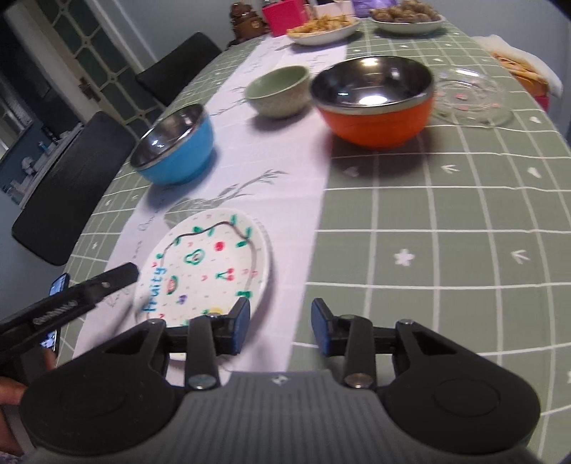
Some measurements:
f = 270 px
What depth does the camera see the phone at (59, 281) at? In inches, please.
13.9 in.
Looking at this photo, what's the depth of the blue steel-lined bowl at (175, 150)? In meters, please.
0.282 m.
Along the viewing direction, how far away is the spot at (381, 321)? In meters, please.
0.167 m.
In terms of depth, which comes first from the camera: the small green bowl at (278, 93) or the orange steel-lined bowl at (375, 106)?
The orange steel-lined bowl.
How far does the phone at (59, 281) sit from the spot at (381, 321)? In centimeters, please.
50.4 cm.
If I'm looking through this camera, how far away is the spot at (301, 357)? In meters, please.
0.174 m.
